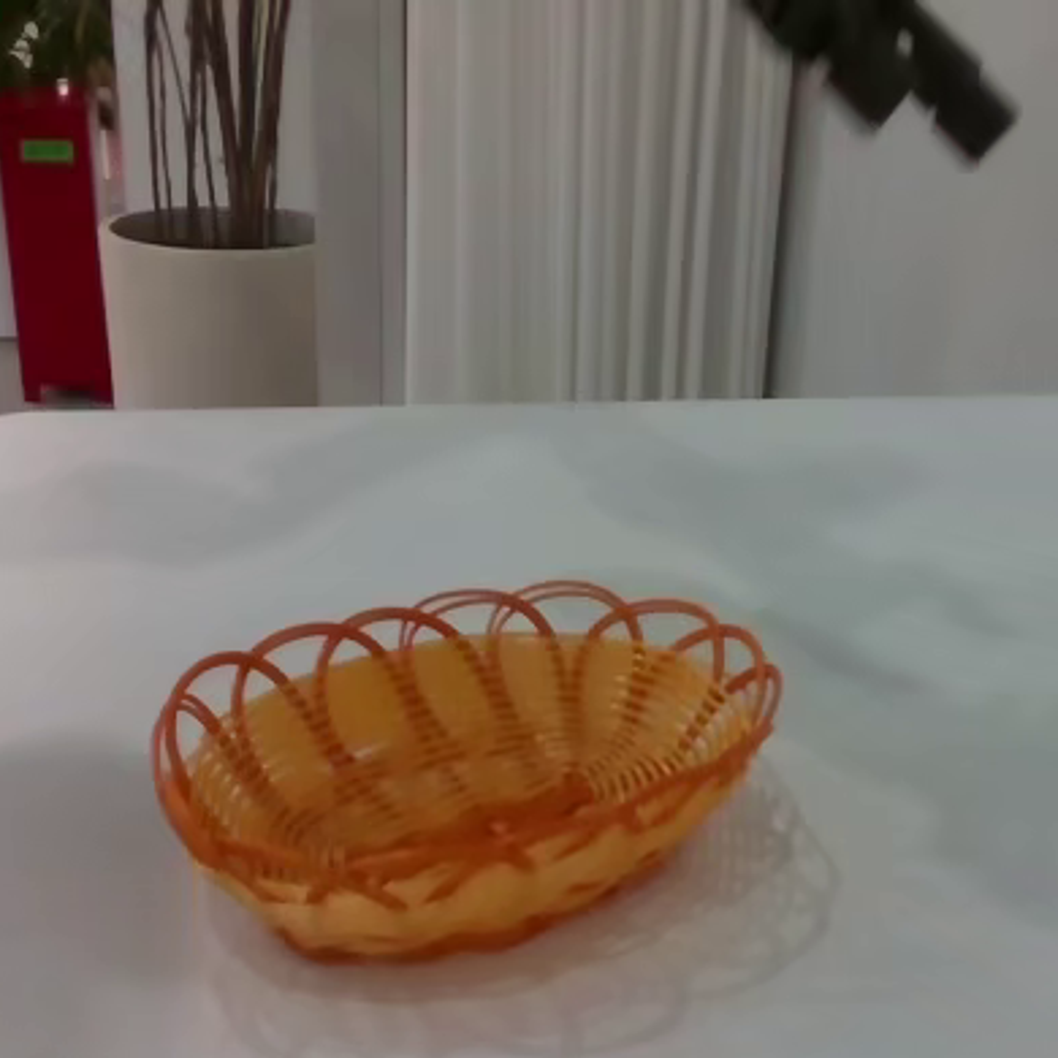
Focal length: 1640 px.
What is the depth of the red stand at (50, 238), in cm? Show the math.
True span: about 55.0 cm
Edge pixels: (42, 91), (59, 389)
Apparent span = sqrt((59 - 42)^2 + (389 - 91)^2) = 298 px
Distance = focal length * true span / apparent span = 1640 * 55.0 / 298 = 302.7 cm
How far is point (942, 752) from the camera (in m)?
0.51
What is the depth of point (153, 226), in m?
2.48
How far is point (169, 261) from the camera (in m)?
2.33
